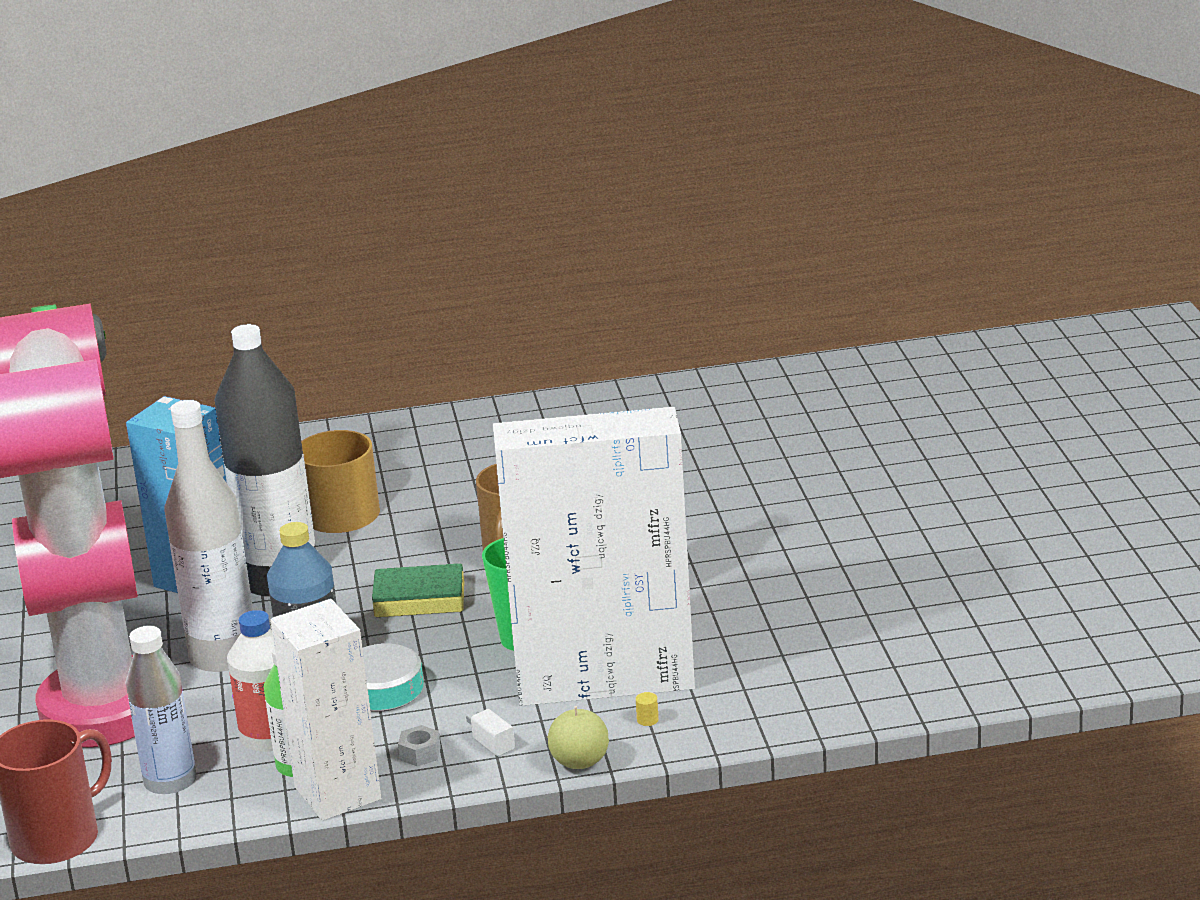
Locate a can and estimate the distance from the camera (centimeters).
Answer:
[392,676], 268.2 centimeters

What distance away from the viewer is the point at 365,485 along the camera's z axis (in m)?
3.02

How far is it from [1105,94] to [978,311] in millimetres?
1210

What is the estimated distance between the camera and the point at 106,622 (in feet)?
8.64

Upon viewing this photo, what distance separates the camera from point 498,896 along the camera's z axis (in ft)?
11.42

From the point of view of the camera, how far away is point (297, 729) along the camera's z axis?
2.51 m

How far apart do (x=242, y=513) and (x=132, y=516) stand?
28.1 cm

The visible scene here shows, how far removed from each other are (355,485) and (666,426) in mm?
573

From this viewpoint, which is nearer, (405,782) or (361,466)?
(405,782)

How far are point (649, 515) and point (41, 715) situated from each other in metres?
0.67

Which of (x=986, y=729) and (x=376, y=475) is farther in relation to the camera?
(x=376, y=475)

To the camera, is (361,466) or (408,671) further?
(361,466)

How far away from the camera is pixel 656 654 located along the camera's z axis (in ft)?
8.74

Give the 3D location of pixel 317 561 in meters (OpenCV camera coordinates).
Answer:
(-0.295, 0.116, 2.696)

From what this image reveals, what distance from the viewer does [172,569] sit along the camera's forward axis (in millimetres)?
2914

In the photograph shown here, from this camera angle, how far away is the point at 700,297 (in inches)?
202.07

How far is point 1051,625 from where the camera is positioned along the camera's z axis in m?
2.75

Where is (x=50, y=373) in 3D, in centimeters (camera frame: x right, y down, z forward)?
(-53.1, -7.4, 249.6)
